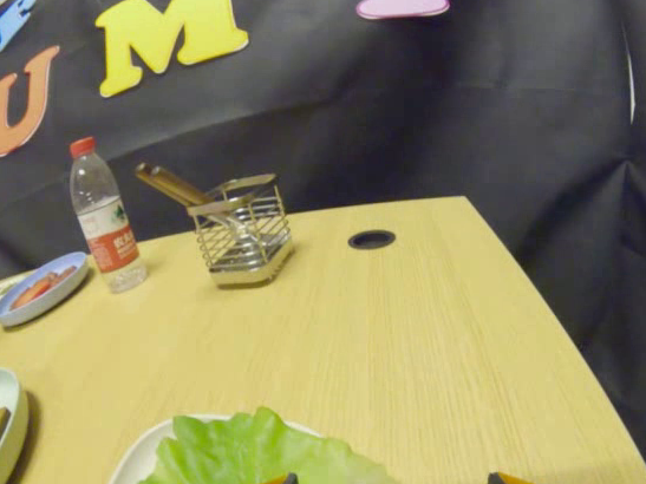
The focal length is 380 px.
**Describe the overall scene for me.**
A light wood table stands against a dark, wrinkled backdrop decorated with colorful cutout letters. On it are a wire holder with utensils, a plastic bottle, and some dishes along the left and bottom edges. Green lettuce sits on the dish nearest the camera.

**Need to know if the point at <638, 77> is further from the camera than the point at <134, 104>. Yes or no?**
No

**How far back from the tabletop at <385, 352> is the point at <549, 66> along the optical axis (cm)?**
About 29.8 cm

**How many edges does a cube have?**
A cube has 12 edges.

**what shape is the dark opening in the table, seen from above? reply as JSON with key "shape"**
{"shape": "round"}

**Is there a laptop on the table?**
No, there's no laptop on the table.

